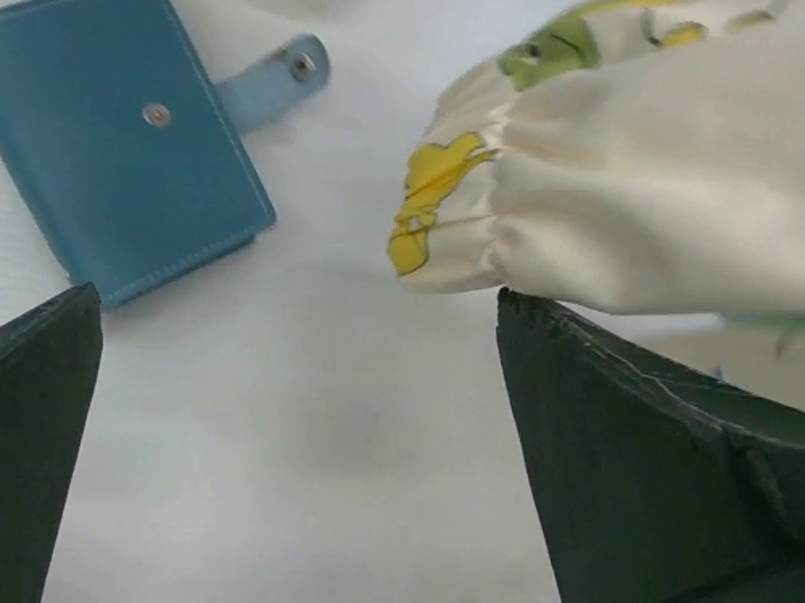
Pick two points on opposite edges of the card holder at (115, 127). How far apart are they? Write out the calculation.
Physical size: about 11.4 cm
Edges: (13, 178), (310, 35)
Size in the image = sqrt((310 - 13)^2 + (178 - 35)^2) = 330 px
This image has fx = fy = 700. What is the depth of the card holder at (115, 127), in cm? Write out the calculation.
Distance = focal length * physical size / size in the image = 700 * 11.4 / 330 = 24.2 cm
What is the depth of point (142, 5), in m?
0.246
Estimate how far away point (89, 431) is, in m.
0.235
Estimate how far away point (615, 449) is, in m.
0.093
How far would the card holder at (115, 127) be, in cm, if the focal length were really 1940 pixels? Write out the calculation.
Distance = focal length * physical size / size in the image = 1940 * 11.4 / 330 = 67.0 cm
